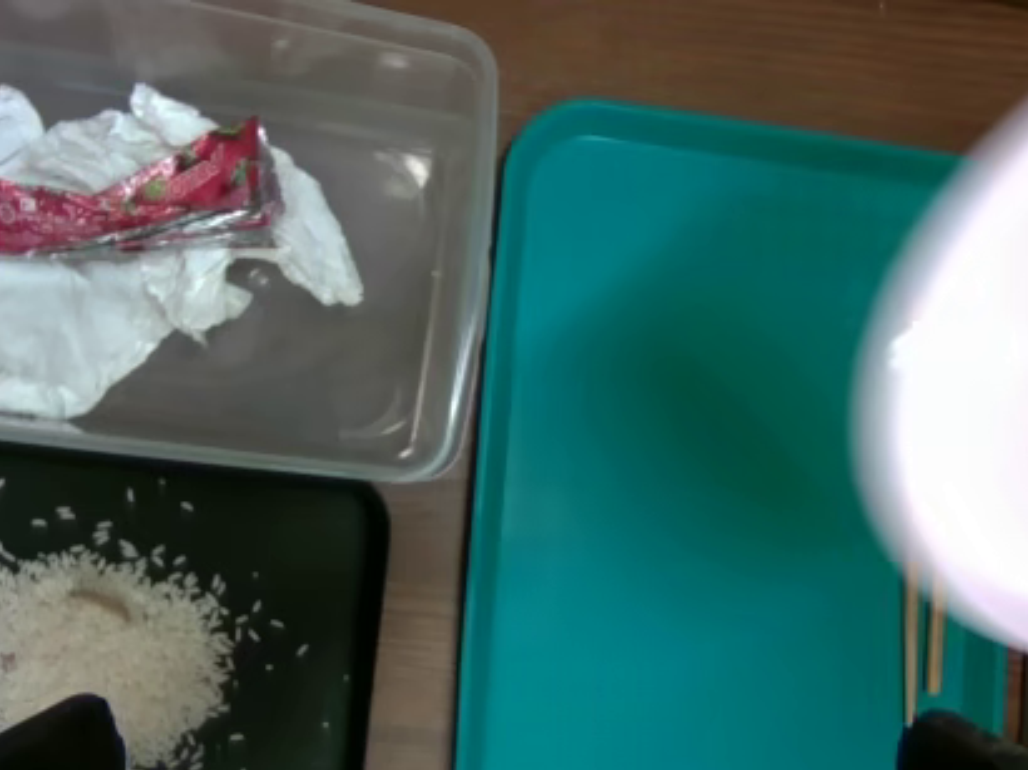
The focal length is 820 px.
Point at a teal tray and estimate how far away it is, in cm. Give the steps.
Pixel: (680, 728)
Opposite edges: (477, 493), (862, 516)
Span in the image = sqrt((862 - 477)**2 + (516 - 493)**2) = 386 px
Real span ~ 21.8 cm
Depth = focal length * real span / span in the image = 820 * 21.8 / 386 = 46.3 cm
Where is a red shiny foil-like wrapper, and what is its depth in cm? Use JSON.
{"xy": [201, 199], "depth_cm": 36.2}
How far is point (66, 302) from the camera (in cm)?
37.7
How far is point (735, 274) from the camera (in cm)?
45.0
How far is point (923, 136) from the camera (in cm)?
47.3
